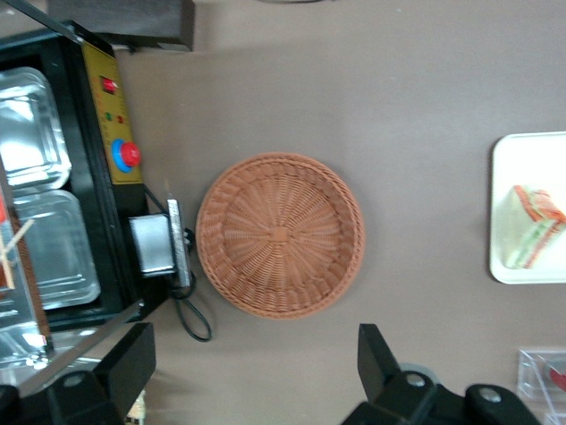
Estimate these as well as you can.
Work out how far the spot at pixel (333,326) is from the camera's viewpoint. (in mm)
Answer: 665 mm.
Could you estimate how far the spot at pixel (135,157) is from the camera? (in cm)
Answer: 59.7 cm.
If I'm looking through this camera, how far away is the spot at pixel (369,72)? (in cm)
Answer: 60.8 cm.
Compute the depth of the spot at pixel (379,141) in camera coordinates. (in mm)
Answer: 620 mm.
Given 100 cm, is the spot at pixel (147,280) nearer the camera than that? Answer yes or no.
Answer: Yes.
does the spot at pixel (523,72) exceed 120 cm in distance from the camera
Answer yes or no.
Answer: No.
